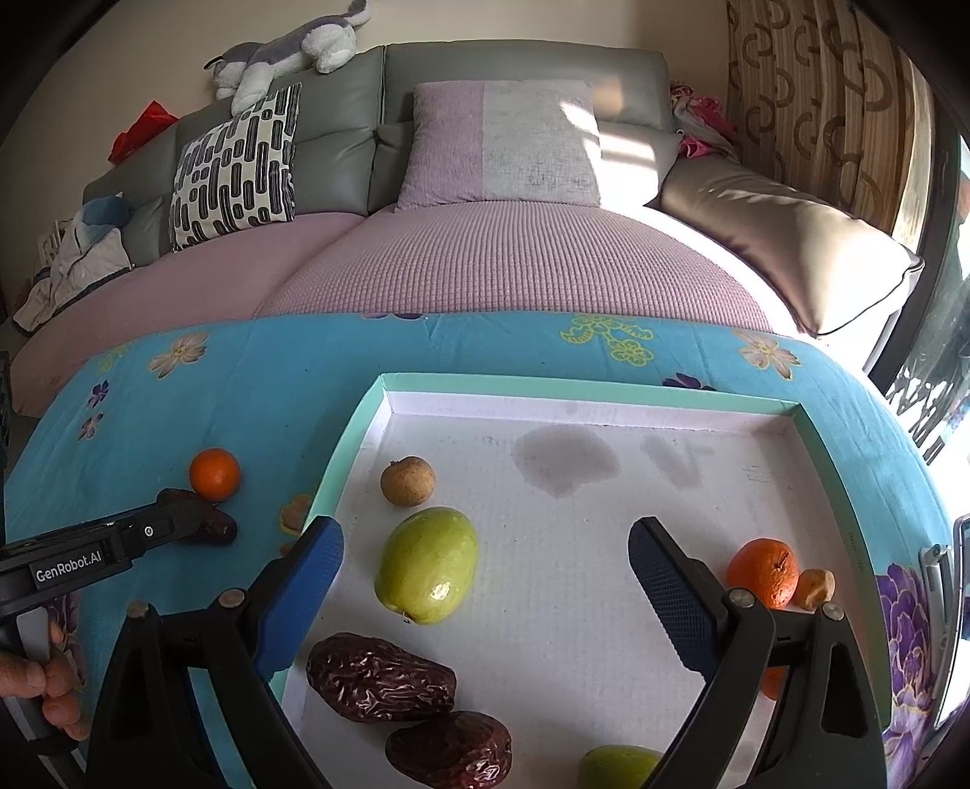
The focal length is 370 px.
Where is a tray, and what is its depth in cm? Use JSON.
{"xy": [557, 645], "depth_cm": 13.5}
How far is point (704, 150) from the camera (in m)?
0.65
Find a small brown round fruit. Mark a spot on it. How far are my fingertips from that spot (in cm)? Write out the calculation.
Where the fingertips would meet: at (486, 520), depth: about 12.9 cm
Small brown round fruit: at (405, 480), depth: about 17.4 cm
Ahead = object depth - fingertip depth = 17.4 - 12.9 = 4.5 cm
Right of the fingertips: about -3.8 cm
Down from the fingertips: about -0.6 cm
Total distance = sqrt(ahead^2 + right^2 + down^2) = sqrt(4.5^2 + (-3.8)^2 + (-0.6)^2) = 5.9 cm
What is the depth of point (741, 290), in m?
0.38
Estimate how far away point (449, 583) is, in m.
0.13
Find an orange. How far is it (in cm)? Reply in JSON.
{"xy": [213, 472], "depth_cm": 17.9}
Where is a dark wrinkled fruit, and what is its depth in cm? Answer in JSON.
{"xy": [365, 678], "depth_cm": 10.2}
